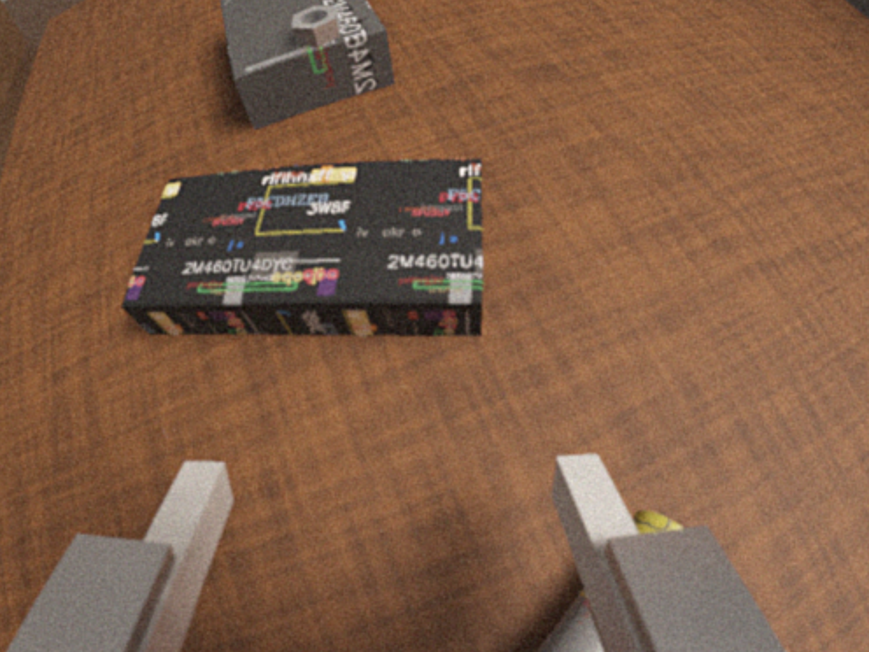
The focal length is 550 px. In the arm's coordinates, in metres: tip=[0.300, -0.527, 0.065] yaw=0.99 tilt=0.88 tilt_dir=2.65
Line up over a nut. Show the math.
Nut: pixel (316, 32)
Where the gripper would land if it went straight down: (413, 515)
Error right in the picture ≈ -0.032 m
Error up in the picture ≈ 0.184 m
Picture right, in the arm's axes = (cos(yaw), sin(yaw)) = (cos(0.99), sin(0.99)) = (0.549, 0.836)
Picture up, in the arm's axes = (-sin(yaw), cos(yaw)) = (-0.836, 0.549)
Move = error right * picture right + error up * picture up = -0.032 * (0.549, 0.836) + 0.184 * (-0.836, 0.549) = (-0.171, 0.074) m
Target = tip + move = (0.300, -0.527) + (-0.171, 0.074) = (0.129, -0.453) m
Distance to move = sqrt((-0.171)^2 + 0.074^2) = 0.186 m
Lined up before the move (within 0.02 m)? 0.186 >= 0.02, so no
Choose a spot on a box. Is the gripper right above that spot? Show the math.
Box: pixel (316, 251)
Where the gripper would land if it went straight down: (413, 515)
Error right in the picture ≈ -0.026 m
Error up in the picture ≈ 0.078 m
Picture right, in the arm's axes = (cos(yaw), sin(yaw)) = (cos(0.99), sin(0.99)) = (0.549, 0.836)
Picture up, in the arm's axes = (-sin(yaw), cos(yaw)) = (-0.836, 0.549)
Move = error right * picture right + error up * picture up = -0.026 * (0.549, 0.836) + 0.078 * (-0.836, 0.549) = (-0.079, 0.021) m
Target = tip + move = (0.300, -0.527) + (-0.079, 0.021) = (0.221, -0.506) m
Distance to move = sqrt((-0.079)^2 + 0.021^2) = 0.082 m
Lined up (within 0.02 m)? 0.082 >= 0.02, so no
